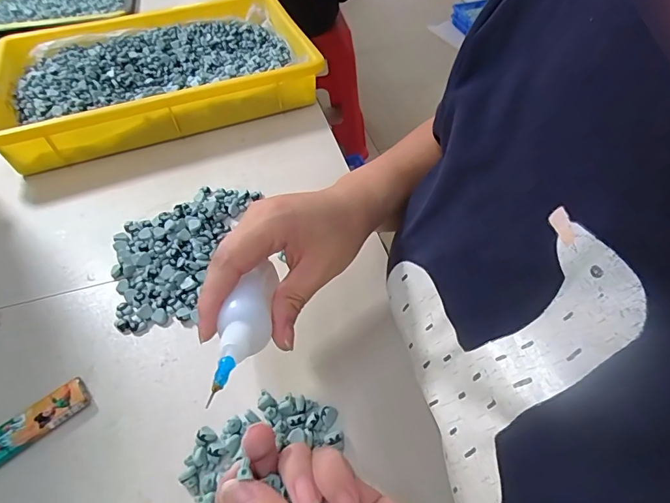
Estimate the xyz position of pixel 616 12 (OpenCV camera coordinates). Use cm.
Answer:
(12.8, -10.9, 17.8)

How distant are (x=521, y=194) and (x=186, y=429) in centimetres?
25.9

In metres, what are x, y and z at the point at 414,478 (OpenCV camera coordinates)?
(0.048, 0.135, 0.264)

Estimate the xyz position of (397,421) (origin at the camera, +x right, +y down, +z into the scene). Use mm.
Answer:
(42, 112, 290)

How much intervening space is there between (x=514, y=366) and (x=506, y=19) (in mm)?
198

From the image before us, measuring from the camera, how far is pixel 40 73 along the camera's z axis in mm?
528

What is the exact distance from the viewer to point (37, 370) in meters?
0.327

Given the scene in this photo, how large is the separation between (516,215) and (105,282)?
0.336 metres

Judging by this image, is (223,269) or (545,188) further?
(223,269)

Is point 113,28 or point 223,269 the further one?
point 113,28

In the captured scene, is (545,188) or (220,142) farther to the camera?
(220,142)

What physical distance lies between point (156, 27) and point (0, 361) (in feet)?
1.572

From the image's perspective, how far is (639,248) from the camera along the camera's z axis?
15.7 cm

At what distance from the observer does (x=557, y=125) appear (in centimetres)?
19.9

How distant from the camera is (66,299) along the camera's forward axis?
1.192 ft

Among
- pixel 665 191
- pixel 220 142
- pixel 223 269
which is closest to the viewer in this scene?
pixel 665 191

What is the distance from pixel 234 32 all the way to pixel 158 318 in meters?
0.454

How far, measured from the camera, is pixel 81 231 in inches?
16.18

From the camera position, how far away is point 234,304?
225 mm

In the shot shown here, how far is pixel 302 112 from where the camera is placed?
1.742 ft

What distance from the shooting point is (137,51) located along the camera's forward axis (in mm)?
562

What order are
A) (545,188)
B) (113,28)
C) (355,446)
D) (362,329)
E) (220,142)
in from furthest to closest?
(113,28)
(220,142)
(362,329)
(355,446)
(545,188)

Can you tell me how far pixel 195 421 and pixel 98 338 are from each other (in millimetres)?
110
